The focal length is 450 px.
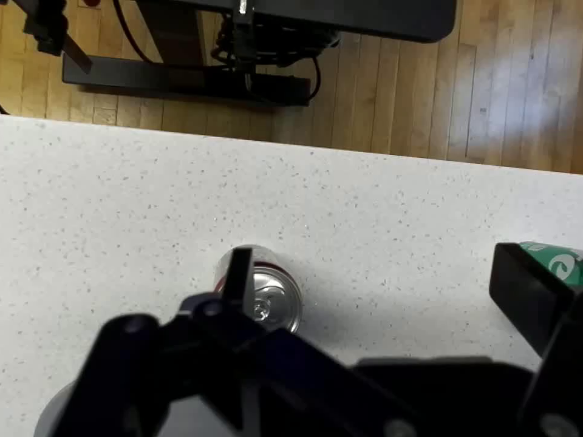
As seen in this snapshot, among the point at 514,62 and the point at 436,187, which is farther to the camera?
the point at 514,62

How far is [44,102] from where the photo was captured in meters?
1.20

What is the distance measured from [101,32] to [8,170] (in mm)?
1055

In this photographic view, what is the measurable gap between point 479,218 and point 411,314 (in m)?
0.11

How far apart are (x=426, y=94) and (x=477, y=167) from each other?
3.685 feet

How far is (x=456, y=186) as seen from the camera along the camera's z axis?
15.81 inches

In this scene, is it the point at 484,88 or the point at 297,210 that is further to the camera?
the point at 484,88

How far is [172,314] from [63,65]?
107.4 centimetres

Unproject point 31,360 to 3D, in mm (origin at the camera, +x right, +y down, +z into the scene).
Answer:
(-199, 110, 341)

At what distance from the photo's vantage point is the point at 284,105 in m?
1.30

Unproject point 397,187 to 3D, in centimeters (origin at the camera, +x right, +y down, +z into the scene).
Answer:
(9.2, -2.7, 38.9)

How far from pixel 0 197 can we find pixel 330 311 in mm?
272

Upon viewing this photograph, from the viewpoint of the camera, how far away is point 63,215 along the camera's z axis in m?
0.34

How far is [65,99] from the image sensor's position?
121.5cm

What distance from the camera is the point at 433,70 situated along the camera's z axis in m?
1.44

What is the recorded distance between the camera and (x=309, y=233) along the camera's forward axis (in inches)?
14.76

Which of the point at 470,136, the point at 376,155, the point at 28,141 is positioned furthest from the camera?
the point at 470,136

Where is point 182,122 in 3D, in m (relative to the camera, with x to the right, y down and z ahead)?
(-0.313, -0.275, 1.278)

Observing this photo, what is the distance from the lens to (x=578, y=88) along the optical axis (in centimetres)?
153.1

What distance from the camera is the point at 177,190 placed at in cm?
35.4

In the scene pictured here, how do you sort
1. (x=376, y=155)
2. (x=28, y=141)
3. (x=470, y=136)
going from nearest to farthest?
(x=28, y=141)
(x=376, y=155)
(x=470, y=136)

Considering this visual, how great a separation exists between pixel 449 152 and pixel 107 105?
1055 millimetres
